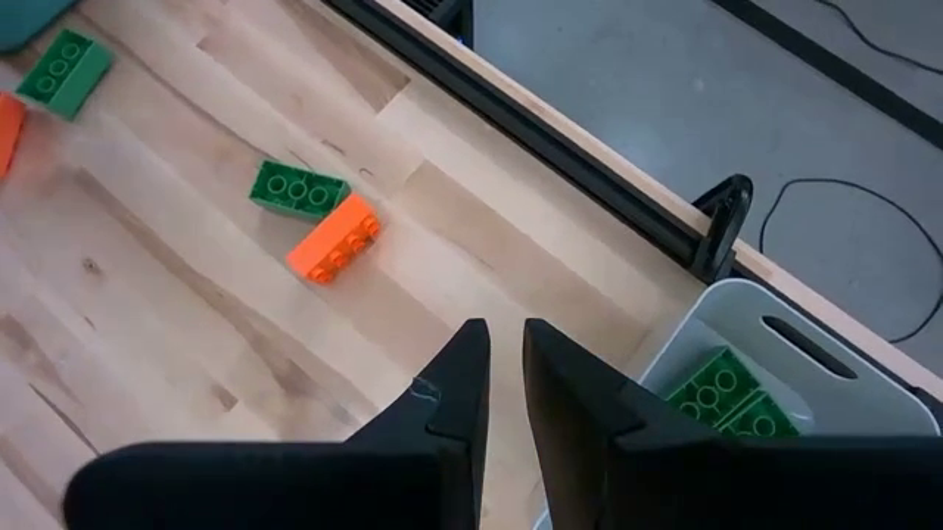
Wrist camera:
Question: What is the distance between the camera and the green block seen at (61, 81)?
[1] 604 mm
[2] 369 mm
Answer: 2

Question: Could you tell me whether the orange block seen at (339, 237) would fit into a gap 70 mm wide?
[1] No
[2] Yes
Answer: 2

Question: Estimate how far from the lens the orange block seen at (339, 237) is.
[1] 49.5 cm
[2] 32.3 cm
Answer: 2

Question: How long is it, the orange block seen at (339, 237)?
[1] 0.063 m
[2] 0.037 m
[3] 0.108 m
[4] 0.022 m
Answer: 1

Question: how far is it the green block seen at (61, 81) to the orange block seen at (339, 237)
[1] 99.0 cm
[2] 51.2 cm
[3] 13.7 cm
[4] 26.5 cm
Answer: 4

